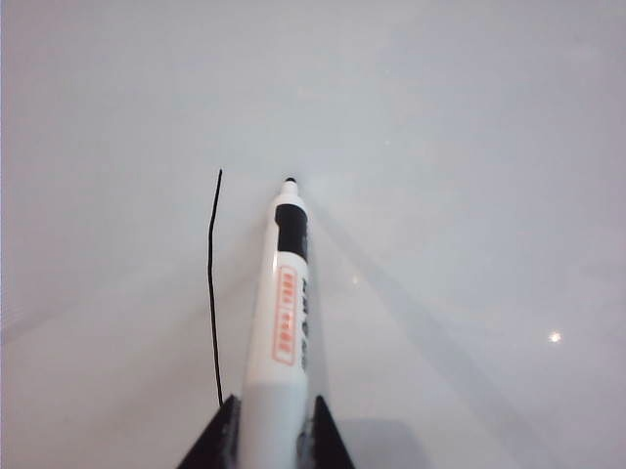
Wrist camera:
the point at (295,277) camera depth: 12.8 cm
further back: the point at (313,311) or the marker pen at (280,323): the point at (313,311)
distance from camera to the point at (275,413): 8.7 cm
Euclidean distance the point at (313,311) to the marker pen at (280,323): 9.3 cm
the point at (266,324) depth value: 10.8 cm
